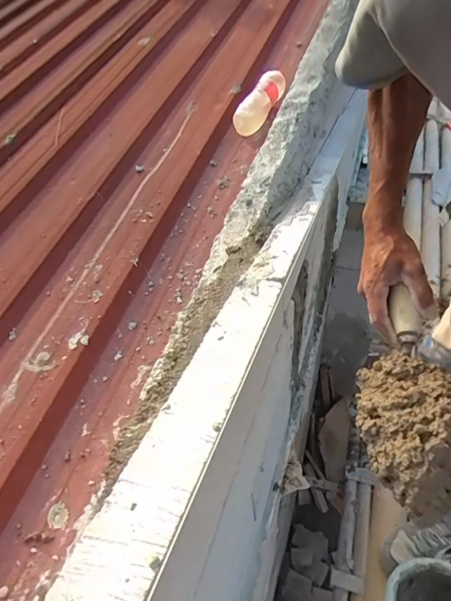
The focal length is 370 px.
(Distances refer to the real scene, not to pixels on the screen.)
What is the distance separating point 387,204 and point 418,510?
0.328 meters

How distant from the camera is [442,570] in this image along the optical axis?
29.84 inches

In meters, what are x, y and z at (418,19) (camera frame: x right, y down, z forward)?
(0.124, -0.180, 0.236)

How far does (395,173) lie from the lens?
0.453 meters

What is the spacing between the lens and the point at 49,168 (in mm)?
1259

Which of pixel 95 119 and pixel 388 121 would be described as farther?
pixel 95 119

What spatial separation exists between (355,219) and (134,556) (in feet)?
7.554

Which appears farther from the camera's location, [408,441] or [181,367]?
[181,367]

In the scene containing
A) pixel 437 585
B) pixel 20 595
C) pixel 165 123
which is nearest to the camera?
pixel 20 595

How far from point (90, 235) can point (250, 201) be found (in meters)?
0.444

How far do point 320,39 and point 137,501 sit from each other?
5.809 ft

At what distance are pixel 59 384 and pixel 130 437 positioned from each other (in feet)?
0.697

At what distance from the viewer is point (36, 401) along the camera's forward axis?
0.718 m

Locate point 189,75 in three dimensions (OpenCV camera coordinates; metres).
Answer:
(-0.157, -0.973, 1.591)

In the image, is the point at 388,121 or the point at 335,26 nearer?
the point at 388,121

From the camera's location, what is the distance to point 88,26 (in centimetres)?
210.7

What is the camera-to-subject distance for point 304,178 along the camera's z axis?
1095mm

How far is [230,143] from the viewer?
120.8cm

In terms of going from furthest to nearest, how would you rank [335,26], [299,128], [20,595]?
1. [335,26]
2. [299,128]
3. [20,595]

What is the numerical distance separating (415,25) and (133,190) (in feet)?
3.236

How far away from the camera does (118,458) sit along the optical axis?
0.563 meters

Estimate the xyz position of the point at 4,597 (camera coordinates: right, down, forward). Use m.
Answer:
(-0.328, 0.442, 0.547)

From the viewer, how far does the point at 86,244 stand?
978 millimetres
